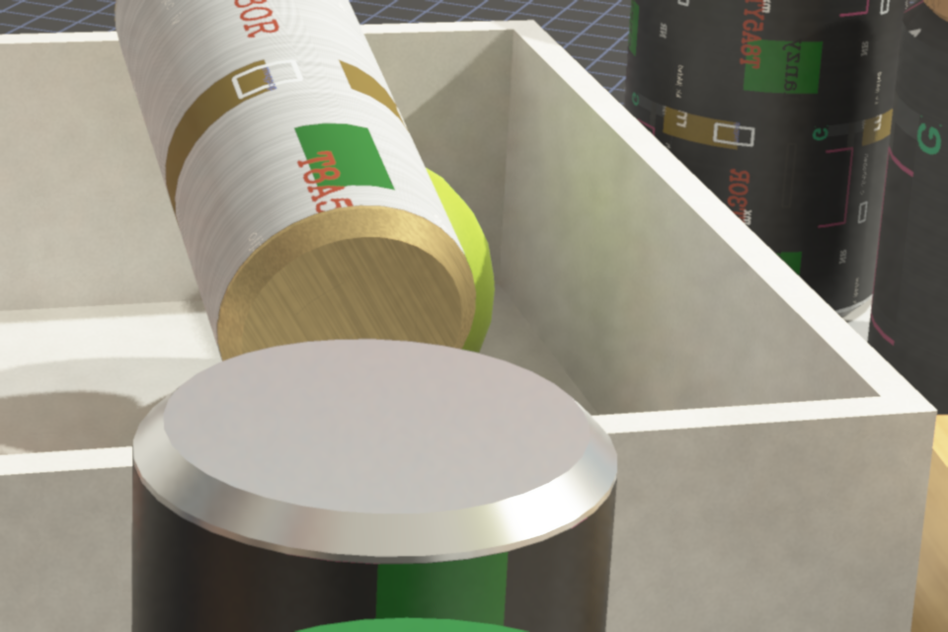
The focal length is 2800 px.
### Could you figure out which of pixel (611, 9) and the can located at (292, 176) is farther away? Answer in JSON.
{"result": "pixel (611, 9)"}

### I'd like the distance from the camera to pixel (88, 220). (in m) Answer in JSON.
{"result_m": 0.723}

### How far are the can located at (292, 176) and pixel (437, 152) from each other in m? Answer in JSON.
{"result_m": 0.190}

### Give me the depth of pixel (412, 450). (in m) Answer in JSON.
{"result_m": 0.371}

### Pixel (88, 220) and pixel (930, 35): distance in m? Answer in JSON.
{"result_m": 0.220}

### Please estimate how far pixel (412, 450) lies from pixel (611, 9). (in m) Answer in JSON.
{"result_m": 0.685}

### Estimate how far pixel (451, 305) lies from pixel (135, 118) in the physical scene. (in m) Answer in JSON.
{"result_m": 0.183}

